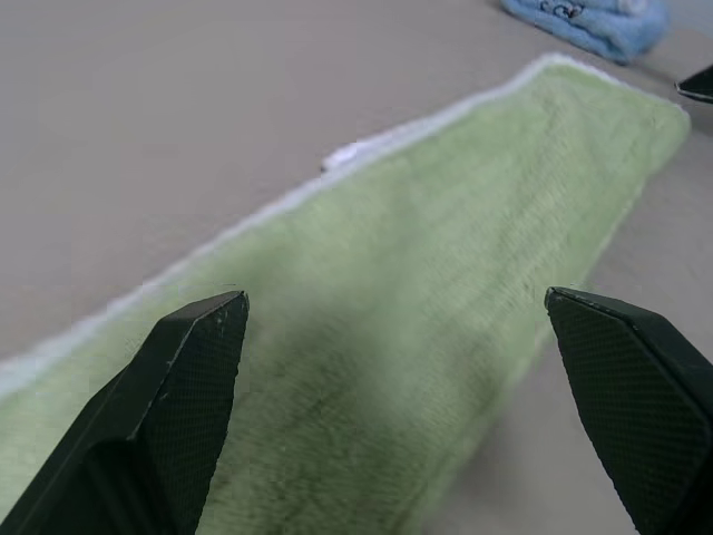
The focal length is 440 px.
How far back from the lens is the spot at column 465, row 205?

about 17.9cm

If I'm looking through this camera, how far away is the spot at column 429, row 254?

about 16.1cm

Would you say the spot at column 290, row 375 or the spot at column 566, row 358 is farther from the camera?

the spot at column 290, row 375

